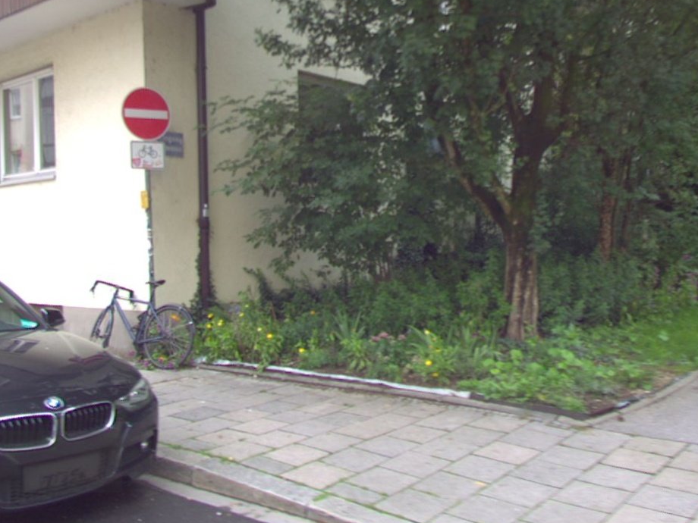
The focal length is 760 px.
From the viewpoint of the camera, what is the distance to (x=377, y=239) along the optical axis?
8.25 m

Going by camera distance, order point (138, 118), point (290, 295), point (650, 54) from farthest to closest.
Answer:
1. point (290, 295)
2. point (138, 118)
3. point (650, 54)

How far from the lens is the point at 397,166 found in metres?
9.21

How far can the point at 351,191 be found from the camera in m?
8.31

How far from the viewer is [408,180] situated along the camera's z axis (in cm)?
782

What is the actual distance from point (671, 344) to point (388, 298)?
9.98 ft

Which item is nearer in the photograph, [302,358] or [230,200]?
[302,358]

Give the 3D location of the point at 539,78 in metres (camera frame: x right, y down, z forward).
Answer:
(2.05, -1.93, 8.23)

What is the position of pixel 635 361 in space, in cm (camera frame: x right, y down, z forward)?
(254, 87, 683)

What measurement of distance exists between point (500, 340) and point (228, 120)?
4.47 metres

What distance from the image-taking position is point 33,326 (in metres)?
5.35

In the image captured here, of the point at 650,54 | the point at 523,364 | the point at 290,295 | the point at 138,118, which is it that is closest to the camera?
the point at 523,364

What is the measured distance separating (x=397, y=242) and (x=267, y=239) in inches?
93.1

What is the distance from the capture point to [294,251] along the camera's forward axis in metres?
10.8

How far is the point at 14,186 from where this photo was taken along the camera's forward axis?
10.8 m

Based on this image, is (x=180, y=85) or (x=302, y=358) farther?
(x=180, y=85)

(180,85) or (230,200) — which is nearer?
(180,85)

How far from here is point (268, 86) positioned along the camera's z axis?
10.4 meters

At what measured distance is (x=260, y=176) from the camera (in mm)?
8804

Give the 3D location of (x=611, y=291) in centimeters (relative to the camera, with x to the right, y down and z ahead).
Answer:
(321, 35, 938)

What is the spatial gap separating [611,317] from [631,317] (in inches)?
35.6

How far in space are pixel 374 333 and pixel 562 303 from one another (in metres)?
2.09

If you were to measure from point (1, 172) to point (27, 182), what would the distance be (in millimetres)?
776
